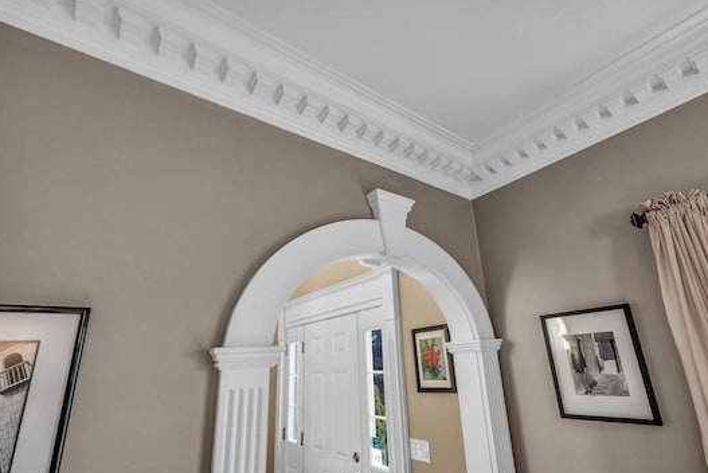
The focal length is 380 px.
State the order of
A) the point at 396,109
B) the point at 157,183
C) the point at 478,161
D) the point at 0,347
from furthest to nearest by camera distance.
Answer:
the point at 478,161 > the point at 396,109 > the point at 157,183 > the point at 0,347

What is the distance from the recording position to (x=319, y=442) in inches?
128

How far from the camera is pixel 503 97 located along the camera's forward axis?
1.90m

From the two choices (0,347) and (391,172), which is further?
(391,172)

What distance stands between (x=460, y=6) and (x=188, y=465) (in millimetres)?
1838

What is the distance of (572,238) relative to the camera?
189 centimetres

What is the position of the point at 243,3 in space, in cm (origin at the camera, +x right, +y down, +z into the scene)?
(-40, -86, 144)

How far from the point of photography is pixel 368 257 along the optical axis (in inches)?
74.8

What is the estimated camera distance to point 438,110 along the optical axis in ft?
6.58

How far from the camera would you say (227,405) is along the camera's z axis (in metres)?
1.28

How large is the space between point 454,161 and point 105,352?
1.91 metres

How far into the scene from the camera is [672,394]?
1463 millimetres

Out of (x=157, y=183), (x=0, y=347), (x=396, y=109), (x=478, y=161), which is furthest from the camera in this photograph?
(x=478, y=161)

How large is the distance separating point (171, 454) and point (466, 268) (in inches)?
67.8

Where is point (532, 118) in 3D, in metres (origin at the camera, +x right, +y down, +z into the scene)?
(1.00, -0.66, 2.03)

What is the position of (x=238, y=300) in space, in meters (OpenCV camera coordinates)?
(-0.41, 0.23, 1.41)

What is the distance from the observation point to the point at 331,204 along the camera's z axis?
71.1 inches

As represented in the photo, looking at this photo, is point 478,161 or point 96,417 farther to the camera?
point 478,161

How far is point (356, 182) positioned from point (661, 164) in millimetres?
1434

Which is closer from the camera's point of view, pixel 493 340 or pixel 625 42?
pixel 625 42

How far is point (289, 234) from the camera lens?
1631 mm

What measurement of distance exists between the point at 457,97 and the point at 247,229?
1230 mm

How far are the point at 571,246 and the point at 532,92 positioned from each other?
824 mm
